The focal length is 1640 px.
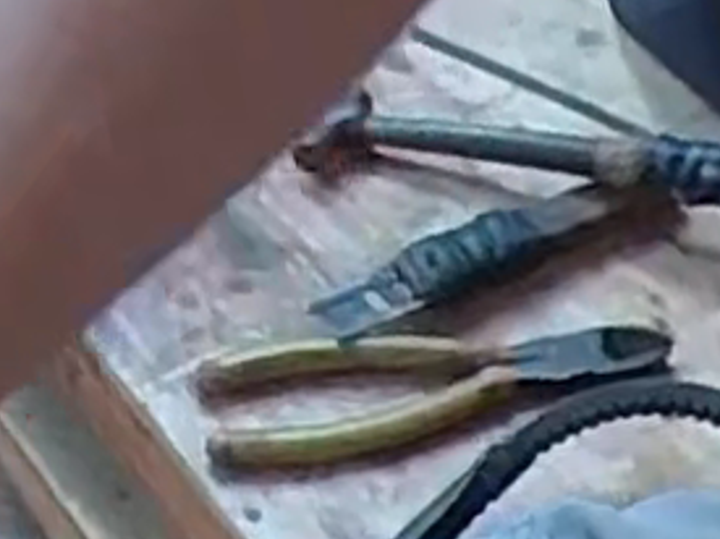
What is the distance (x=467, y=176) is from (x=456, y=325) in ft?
0.278

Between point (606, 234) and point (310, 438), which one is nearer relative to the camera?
point (310, 438)

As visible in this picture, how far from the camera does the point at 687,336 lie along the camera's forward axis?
619 mm

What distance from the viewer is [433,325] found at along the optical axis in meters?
0.611

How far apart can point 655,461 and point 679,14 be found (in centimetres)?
21.0

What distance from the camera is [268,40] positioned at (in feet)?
0.728

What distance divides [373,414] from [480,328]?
0.057m

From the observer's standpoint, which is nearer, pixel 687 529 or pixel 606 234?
pixel 687 529

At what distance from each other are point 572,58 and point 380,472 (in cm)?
24.4

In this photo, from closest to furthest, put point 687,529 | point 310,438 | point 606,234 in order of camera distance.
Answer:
point 687,529, point 310,438, point 606,234

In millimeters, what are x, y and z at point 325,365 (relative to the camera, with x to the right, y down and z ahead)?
(-13, 35, 603)

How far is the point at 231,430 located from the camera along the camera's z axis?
58.2cm

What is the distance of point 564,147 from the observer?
663 millimetres

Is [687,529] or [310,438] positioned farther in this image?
[310,438]

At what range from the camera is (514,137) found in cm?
67.2

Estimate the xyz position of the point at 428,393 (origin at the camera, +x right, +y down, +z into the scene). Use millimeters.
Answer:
(24, 45, 596)

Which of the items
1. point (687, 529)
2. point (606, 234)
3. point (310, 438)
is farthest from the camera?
point (606, 234)

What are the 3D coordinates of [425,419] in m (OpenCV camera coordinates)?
(0.023, 0.054, 0.587)

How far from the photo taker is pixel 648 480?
0.585 meters

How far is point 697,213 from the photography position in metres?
0.644

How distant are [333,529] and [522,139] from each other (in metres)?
0.193

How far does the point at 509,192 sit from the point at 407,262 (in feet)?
0.236

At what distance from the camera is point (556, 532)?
0.432m
